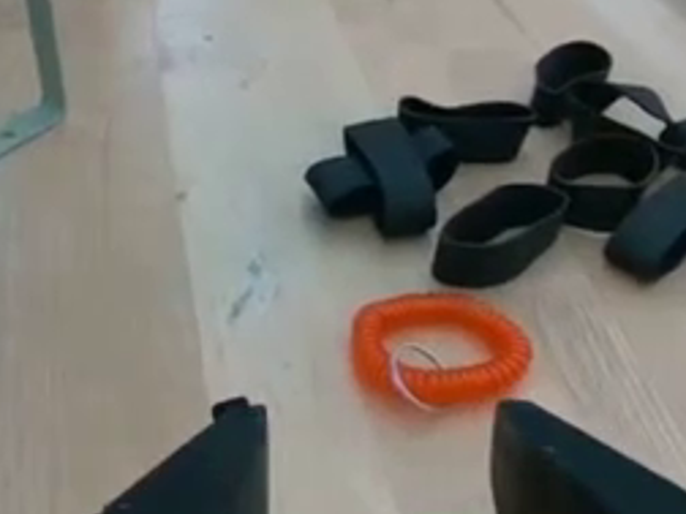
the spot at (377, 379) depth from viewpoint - 27.2 centimetres.
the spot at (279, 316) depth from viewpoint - 29.2 centimetres.
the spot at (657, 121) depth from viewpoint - 39.3 centimetres.
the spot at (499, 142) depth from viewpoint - 36.3 centimetres.
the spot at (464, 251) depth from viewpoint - 30.2 centimetres.
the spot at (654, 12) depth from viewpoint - 48.2 centimetres.
